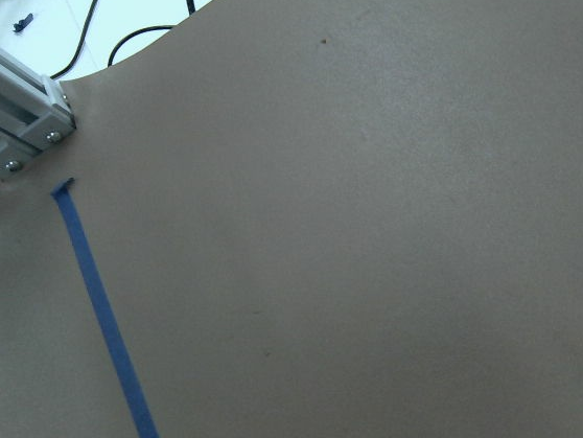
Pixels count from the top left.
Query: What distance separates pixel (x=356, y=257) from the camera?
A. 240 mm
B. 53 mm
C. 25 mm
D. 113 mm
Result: A.
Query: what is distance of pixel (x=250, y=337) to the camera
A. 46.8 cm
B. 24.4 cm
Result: B.
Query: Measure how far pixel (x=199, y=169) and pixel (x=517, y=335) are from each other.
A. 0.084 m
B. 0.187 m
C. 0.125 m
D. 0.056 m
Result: B.
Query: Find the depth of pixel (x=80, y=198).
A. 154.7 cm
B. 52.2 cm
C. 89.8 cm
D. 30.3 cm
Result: D.
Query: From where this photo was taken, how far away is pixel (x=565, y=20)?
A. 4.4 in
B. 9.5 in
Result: B.
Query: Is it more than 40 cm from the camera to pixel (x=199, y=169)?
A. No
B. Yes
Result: A.
